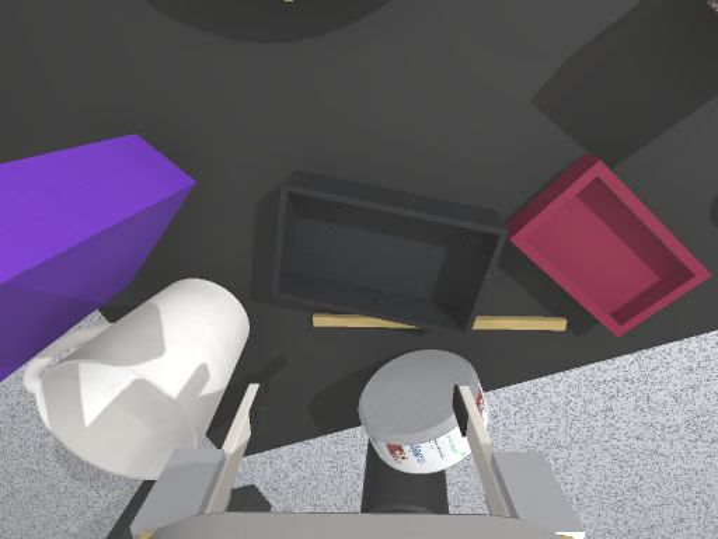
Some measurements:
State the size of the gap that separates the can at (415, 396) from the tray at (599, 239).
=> 8 cm
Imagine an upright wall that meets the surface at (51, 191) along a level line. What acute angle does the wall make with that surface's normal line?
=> 90 deg
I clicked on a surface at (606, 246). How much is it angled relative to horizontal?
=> 0 deg
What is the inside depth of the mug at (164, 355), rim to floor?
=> 10 cm
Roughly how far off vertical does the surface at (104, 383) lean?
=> 5 deg
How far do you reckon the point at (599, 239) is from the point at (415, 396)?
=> 15 cm
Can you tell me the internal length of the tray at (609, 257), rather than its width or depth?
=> 9 cm
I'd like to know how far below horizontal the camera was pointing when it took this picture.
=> 63 deg
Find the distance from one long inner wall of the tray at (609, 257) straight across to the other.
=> 5 cm
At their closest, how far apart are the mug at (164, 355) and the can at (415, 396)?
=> 9 cm
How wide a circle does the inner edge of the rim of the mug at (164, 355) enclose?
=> 9 cm
